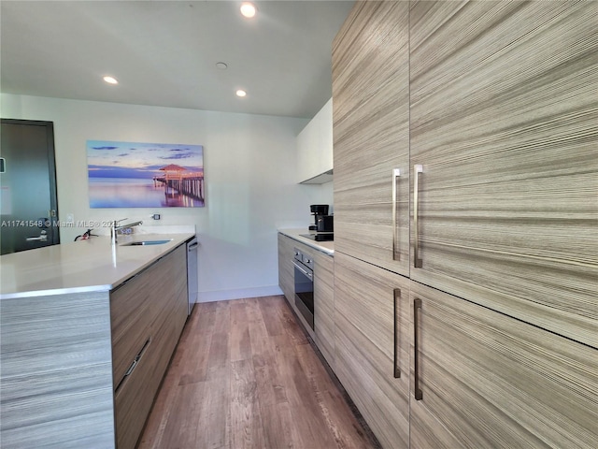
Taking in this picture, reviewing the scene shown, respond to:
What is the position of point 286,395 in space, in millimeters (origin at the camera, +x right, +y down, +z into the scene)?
(-82, 1109, 1521)

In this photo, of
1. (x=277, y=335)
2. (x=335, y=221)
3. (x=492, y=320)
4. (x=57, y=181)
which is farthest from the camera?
(x=57, y=181)

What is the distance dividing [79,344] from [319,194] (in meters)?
3.04

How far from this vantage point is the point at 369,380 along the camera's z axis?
1144mm

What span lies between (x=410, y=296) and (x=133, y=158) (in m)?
3.43

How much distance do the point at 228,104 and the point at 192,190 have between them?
1202 millimetres

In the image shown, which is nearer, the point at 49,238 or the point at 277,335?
the point at 277,335

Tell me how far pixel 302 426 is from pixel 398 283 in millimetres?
1019

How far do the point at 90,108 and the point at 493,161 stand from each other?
3998mm

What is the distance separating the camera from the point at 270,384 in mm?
1610

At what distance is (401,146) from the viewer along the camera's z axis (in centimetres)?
91

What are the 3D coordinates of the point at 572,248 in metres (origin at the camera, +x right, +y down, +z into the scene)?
(0.53, 0.05, 0.46)

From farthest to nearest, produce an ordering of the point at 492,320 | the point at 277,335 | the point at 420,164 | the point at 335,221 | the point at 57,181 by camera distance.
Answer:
the point at 57,181 → the point at 277,335 → the point at 335,221 → the point at 420,164 → the point at 492,320

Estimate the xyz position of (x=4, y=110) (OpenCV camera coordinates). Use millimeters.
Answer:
(-3367, -1297, 2672)

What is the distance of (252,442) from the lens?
1206 mm

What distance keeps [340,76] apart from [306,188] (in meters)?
2.13

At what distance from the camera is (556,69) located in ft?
1.53

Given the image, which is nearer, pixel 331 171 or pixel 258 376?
pixel 258 376

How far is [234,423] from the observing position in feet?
4.33

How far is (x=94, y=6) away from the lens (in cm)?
156

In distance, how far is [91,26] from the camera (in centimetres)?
173

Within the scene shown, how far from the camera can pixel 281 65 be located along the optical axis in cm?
218

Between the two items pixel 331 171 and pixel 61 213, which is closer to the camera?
pixel 331 171
